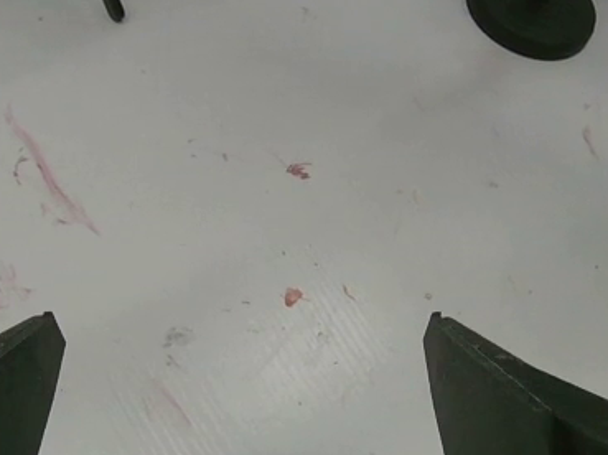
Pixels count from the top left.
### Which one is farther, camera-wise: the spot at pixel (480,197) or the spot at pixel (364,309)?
The spot at pixel (480,197).

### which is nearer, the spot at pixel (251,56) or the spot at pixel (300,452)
The spot at pixel (300,452).

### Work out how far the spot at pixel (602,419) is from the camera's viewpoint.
0.087 m.

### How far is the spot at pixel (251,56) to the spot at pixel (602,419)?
0.426 m.

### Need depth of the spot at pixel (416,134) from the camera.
0.472 m.

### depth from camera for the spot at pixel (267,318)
0.378 m.

